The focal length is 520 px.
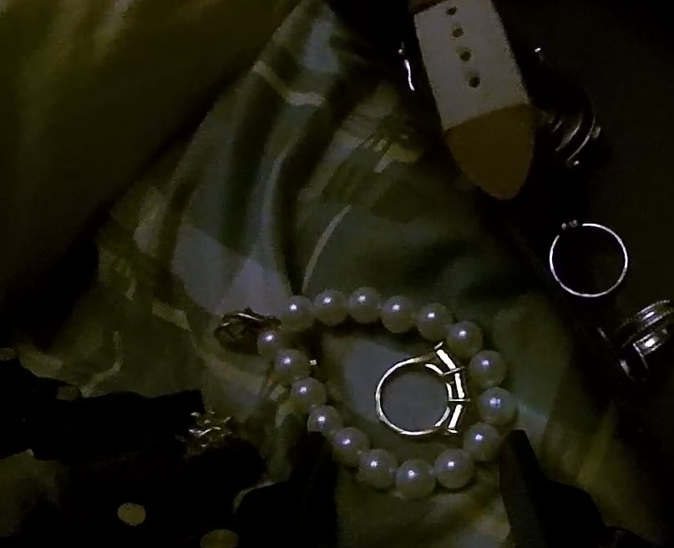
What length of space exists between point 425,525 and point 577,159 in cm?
10.0

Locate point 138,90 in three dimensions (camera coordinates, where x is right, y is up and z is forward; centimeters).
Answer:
(-7.8, 7.1, 18.0)

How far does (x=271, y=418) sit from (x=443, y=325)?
54 mm

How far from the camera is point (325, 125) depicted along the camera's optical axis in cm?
17.5

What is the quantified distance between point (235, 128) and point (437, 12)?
10.0 cm

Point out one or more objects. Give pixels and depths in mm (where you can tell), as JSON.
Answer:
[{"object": "white watch strap", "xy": [473, 80], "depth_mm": 88}, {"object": "thin ring", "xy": [588, 259]}, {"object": "pearl bracelet", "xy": [389, 390]}, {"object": "banded ring", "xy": [646, 341]}]

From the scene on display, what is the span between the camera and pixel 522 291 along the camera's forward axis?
123mm

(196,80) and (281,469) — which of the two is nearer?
(281,469)

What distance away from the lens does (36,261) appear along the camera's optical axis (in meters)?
0.195

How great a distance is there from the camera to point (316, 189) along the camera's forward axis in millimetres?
168

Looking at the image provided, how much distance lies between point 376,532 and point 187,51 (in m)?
0.181

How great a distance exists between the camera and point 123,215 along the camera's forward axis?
19.8cm

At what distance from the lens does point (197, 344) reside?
15.8cm

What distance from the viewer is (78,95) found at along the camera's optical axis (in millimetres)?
165

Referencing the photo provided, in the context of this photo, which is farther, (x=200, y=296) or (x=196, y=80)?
(x=196, y=80)

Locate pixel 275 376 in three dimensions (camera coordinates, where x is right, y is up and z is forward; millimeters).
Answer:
(-17, -28, 140)

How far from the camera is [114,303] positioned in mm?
196

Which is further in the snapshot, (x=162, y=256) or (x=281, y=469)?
(x=162, y=256)
